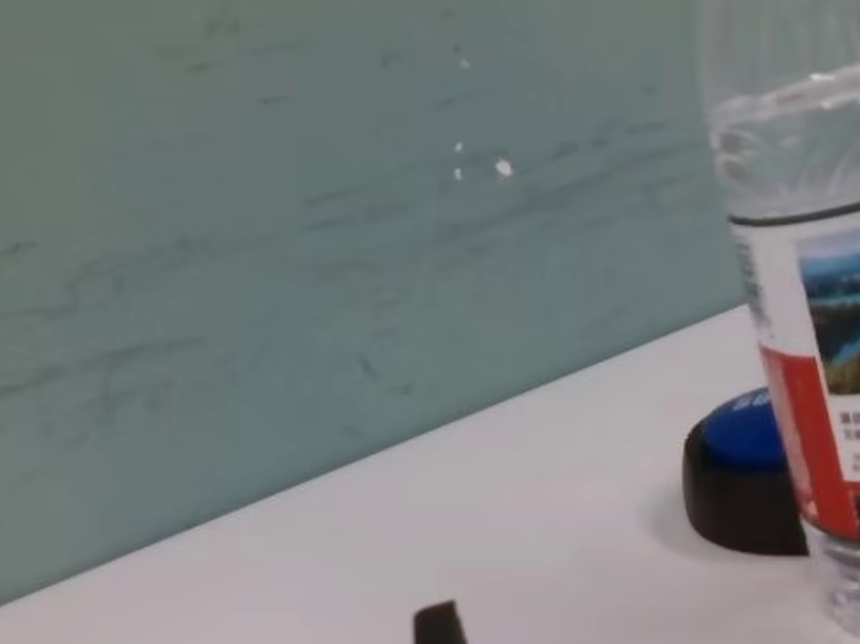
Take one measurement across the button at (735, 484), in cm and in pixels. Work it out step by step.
Actual size ≈ 5.6 cm
Opposite edges: (718, 408), (751, 553)
Size in pixels = √((751 - 718)² + (553 - 408)²) = 149 px
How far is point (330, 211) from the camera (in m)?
0.550
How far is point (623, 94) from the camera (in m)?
0.589
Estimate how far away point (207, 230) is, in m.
0.532
